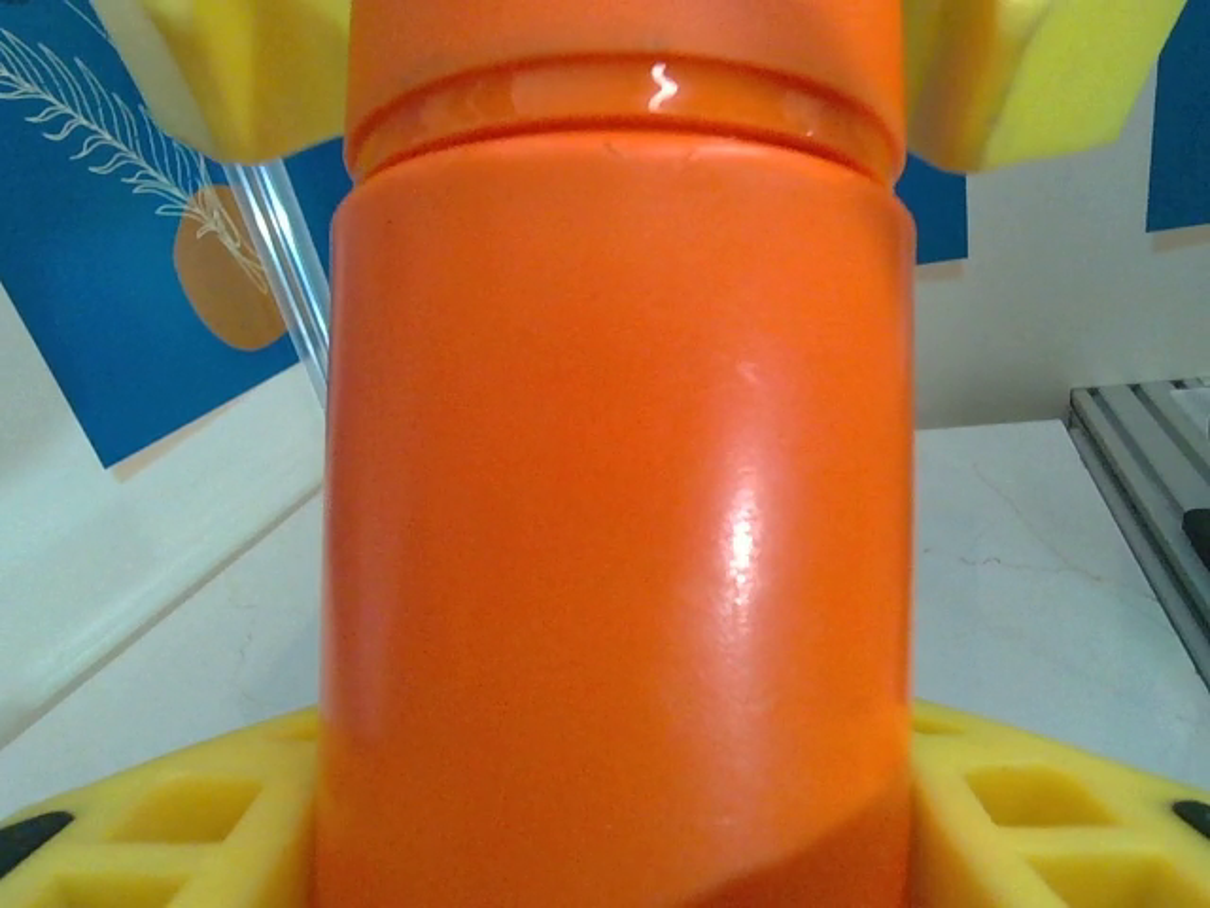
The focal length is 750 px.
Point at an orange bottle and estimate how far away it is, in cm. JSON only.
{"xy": [619, 471], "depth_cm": 5.2}
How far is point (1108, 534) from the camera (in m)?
0.446
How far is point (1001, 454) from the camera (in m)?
0.557
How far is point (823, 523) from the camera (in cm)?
5.6
